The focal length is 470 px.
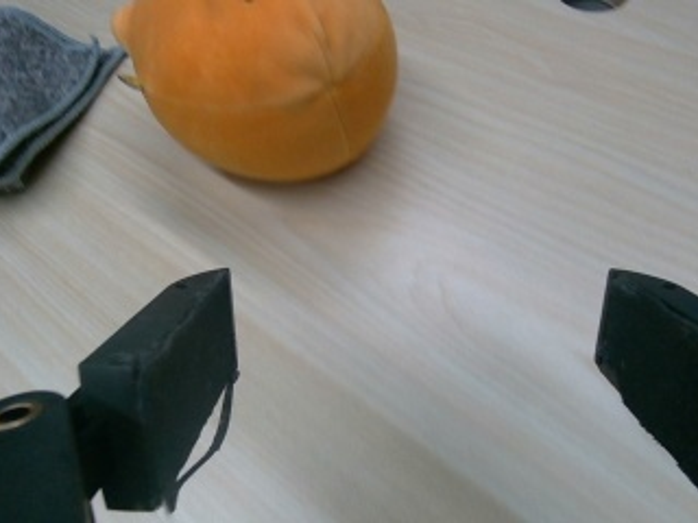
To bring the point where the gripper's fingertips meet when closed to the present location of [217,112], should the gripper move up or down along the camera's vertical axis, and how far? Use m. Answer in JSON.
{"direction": "up", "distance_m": 0.072}

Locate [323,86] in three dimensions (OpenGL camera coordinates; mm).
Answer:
(-10, 73, -198)

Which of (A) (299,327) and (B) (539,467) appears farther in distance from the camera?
(A) (299,327)

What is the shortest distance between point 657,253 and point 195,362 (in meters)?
0.223

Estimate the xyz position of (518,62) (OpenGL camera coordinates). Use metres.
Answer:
(0.109, 0.128, -0.298)

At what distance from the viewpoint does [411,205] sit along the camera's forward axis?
9.83 inches

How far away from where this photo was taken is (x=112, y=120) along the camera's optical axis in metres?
0.309

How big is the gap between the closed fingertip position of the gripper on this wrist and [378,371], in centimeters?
10.2

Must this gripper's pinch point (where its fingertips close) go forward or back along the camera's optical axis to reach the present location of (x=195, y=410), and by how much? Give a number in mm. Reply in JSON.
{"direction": "back", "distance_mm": 30}

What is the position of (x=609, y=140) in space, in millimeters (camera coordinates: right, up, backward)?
(146, 68, -257)

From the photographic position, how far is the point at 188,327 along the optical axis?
0.078m

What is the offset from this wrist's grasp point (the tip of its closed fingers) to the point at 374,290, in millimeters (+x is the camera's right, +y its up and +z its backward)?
(-3, -6, -115)

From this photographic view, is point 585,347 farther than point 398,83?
No

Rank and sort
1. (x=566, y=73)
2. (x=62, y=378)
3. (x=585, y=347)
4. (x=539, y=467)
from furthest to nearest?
(x=566, y=73) → (x=62, y=378) → (x=585, y=347) → (x=539, y=467)

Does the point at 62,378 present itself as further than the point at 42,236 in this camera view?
No

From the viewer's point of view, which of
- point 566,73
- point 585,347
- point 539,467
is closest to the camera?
point 539,467

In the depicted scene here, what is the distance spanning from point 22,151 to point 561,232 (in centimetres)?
29.2

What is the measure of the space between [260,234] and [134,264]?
0.217 ft

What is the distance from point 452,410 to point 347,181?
0.438ft

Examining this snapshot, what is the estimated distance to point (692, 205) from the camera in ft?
0.755

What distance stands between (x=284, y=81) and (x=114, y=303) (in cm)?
13.7

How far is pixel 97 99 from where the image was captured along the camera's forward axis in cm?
32.3

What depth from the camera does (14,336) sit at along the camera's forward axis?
0.234 m

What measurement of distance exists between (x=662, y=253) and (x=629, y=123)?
88 mm

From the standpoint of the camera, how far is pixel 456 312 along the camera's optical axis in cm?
21.6

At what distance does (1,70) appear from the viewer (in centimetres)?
29.9

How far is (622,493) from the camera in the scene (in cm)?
17.1
